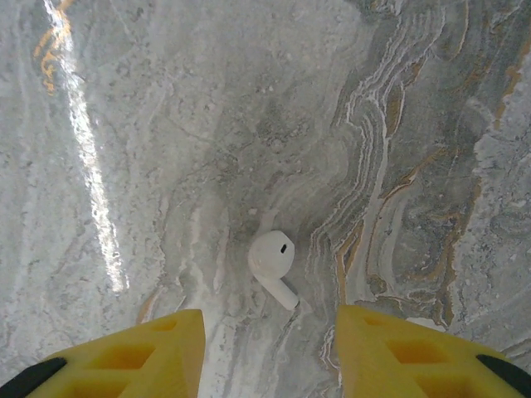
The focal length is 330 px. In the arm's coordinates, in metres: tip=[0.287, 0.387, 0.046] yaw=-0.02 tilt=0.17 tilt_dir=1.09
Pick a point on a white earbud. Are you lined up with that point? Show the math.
White earbud: at (271, 253)
Where the gripper would land: (264, 279)
Error right in the image ≈ 0.003 m
Error up in the image ≈ 0.010 m
Image right, in the arm's axes = (cos(yaw), sin(yaw)) = (cos(-0.02), sin(-0.02)) = (1.000, -0.020)
Image up, in the arm's axes = (-sin(yaw), cos(yaw)) = (0.020, 1.000)
Move = error right × image right + error up × image up = 0.003 × (1.000, -0.020) + 0.010 × (0.020, 1.000) = (0.003, 0.010) m
Target = tip + move = (0.287, 0.387) + (0.003, 0.010) = (0.290, 0.397) m
Length of the move = √(0.003² + 0.010²) = 0.010 m
Lined up (within 0.02 m)? 0.010 < 0.02, so yes
